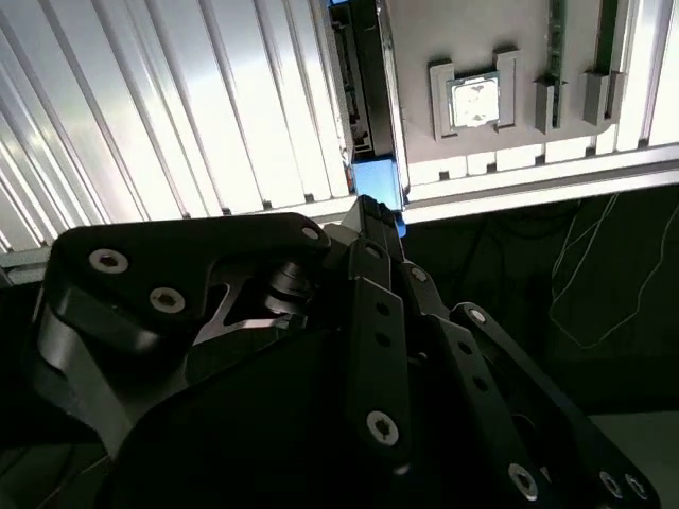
Operator: How far is it from the small square silver processor chip at (474, 103) over to the flat grey fixture plate at (446, 32) in centimetres? No need to be exact.
Robot: 5 centimetres
Operator: How far is it from the point at (672, 210) over to the bright blue plastic bracket at (376, 181) in centimetres? No need to be exact.
Robot: 143 centimetres
Operator: How far is it from the point at (99, 299) over to the point at (500, 304) in centimetres? No need to be exact.
Robot: 149 centimetres
Operator: How far is it from the point at (477, 128) over to the point at (564, 27) in centimetres? No need to be exact.
Robot: 8 centimetres
